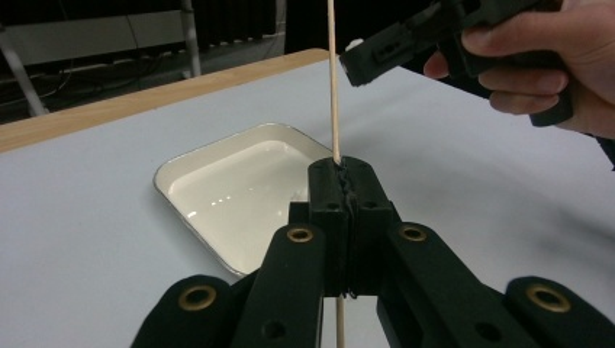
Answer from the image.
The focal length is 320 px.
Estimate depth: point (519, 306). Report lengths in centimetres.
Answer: Roughly 5.5 cm
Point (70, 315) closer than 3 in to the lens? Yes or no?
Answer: No
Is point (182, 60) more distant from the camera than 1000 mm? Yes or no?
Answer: Yes
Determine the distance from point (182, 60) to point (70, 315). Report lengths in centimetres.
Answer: Roughly 221.1 cm
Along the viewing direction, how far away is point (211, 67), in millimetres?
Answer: Roughly 2074 mm
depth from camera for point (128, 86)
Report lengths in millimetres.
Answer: Roughly 1747 mm
